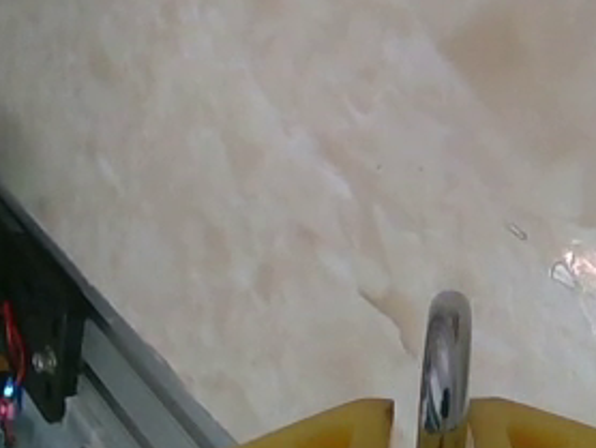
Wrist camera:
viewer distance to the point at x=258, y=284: 29.4 centimeters
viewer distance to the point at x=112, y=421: 40.3 centimeters
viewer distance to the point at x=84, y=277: 41.3 centimeters
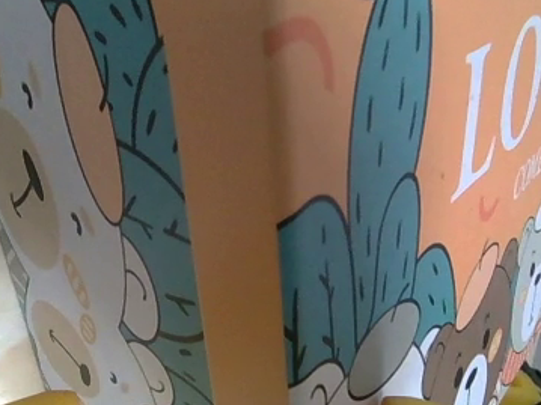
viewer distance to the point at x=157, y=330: 8.8 centimeters
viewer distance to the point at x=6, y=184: 10.2 centimeters
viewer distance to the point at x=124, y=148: 7.5 centimeters
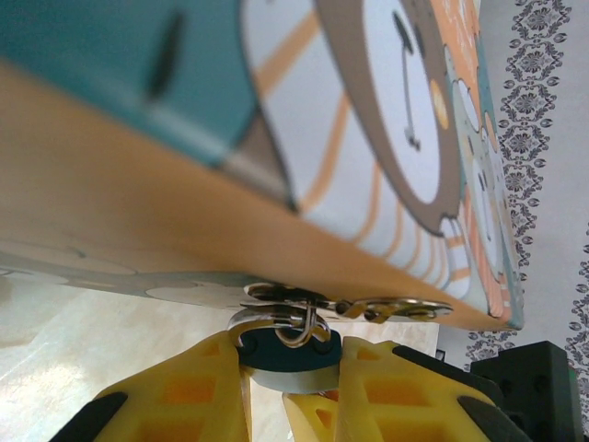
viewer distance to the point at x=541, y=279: 55.6 centimeters
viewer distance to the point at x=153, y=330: 14.0 centimeters
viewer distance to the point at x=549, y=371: 13.0 centimeters
